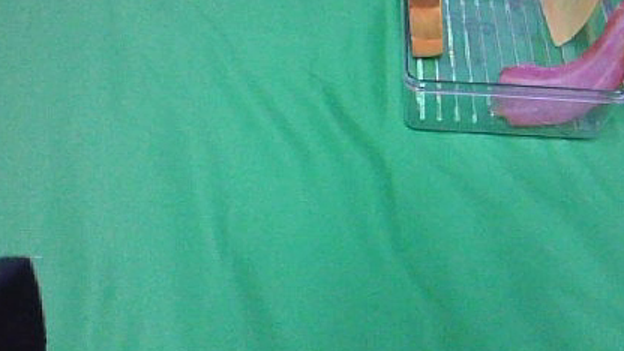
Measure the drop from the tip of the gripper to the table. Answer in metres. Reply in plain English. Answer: To bring its tips level with the table, the hand must descend 0.247 m.
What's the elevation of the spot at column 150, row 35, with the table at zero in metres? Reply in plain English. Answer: Relative to the table, the height of the spot at column 150, row 35 is 0.000 m.
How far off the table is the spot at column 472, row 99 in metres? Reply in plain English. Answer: Measured up from the table, the spot at column 472, row 99 is at 0.020 m.
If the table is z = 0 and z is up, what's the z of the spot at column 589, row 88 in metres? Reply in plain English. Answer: Measured up from the table, the spot at column 589, row 88 is at 0.027 m.
